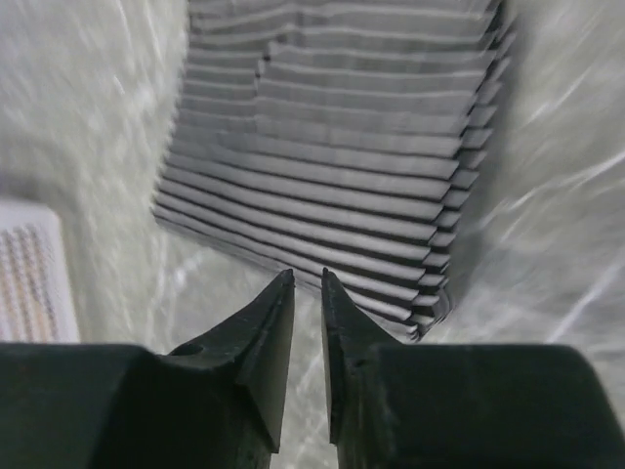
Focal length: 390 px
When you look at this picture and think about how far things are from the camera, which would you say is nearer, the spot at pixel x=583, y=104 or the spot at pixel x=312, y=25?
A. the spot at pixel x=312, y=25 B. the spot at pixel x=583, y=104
B. the spot at pixel x=583, y=104
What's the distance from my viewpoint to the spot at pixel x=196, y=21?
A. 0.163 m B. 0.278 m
B. 0.278 m
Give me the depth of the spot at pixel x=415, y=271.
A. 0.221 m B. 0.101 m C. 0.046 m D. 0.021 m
A. 0.221 m
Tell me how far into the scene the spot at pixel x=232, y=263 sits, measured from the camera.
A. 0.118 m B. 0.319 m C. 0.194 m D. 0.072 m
B. 0.319 m
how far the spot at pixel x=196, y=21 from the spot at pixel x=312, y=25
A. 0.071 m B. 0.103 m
B. 0.103 m
